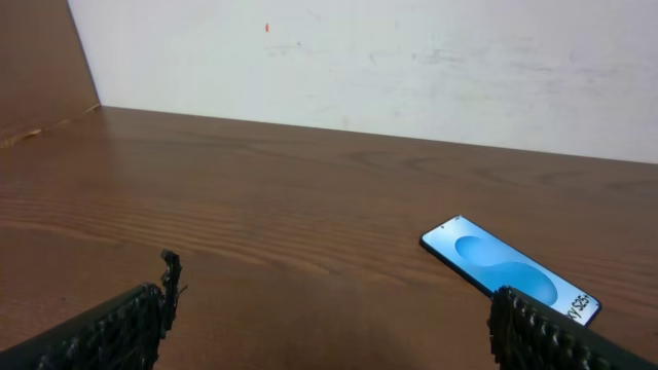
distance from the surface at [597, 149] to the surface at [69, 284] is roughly 76.5 cm
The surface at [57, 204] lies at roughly 38.7 cm from the camera.
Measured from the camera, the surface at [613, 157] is 57.9 cm away.
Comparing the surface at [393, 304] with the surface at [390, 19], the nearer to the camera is the surface at [393, 304].
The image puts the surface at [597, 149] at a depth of 57.5 cm.
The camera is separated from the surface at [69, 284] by 29.1 cm.
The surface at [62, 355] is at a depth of 6.1 cm.
